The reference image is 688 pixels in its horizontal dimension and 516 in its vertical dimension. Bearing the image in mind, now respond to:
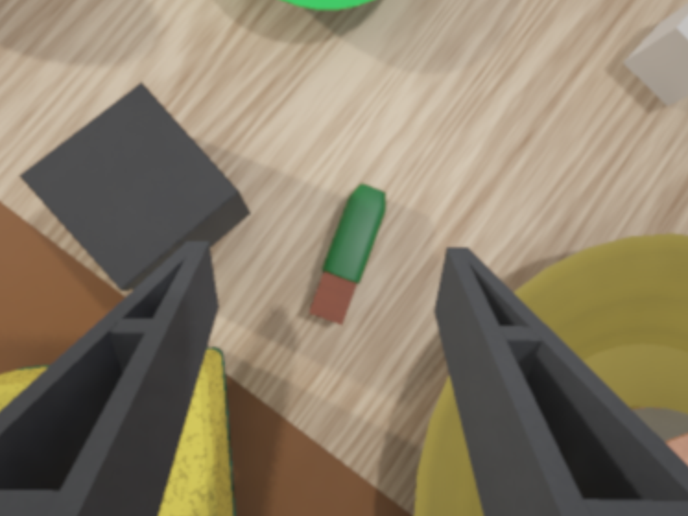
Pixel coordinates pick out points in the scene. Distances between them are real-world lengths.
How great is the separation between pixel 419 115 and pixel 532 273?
0.253ft

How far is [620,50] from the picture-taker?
190 mm

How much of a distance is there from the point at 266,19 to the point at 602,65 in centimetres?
14.1

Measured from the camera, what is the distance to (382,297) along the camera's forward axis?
172mm

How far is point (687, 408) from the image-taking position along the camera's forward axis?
0.180m

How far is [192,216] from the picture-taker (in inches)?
4.87

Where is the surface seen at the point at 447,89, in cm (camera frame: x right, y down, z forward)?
(4.2, -6.8, 18.0)

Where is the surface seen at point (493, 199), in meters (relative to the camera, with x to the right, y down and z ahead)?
(0.060, -0.023, 0.180)

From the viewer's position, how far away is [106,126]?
4.81 inches

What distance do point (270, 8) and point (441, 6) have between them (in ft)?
0.229

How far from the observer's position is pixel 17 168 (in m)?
0.158

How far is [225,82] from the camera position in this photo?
0.554ft

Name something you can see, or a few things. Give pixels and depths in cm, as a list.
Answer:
- plug [349, 253]: 16.0 cm
- cube [135, 188]: 12.2 cm

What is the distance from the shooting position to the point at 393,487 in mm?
169
